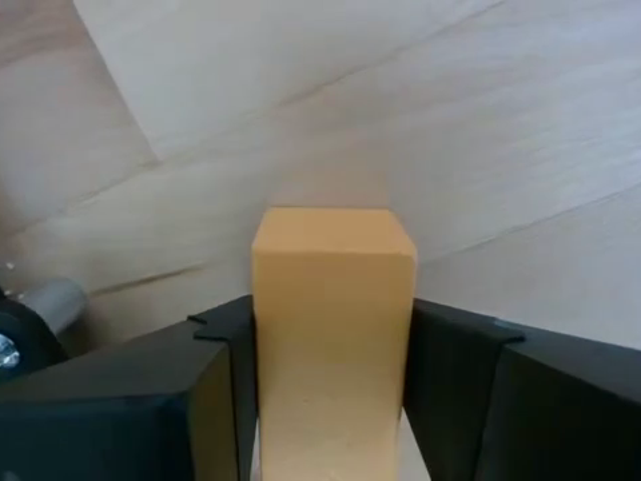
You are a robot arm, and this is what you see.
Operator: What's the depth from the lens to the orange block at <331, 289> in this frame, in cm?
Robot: 7.9 centimetres
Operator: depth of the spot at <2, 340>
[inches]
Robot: 3.3 inches
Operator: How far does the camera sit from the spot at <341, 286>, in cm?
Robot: 7.9 centimetres
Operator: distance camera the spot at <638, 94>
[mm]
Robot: 92 millimetres
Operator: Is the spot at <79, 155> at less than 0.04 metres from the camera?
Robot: no
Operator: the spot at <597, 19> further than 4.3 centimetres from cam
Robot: yes
